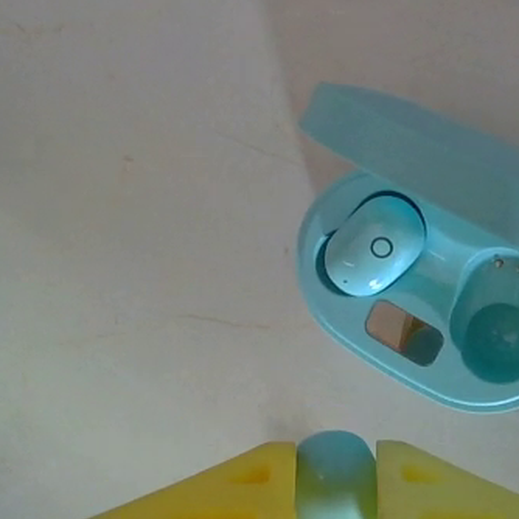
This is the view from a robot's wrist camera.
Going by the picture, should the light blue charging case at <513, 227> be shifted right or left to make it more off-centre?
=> right
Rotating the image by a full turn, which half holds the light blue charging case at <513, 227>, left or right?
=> right
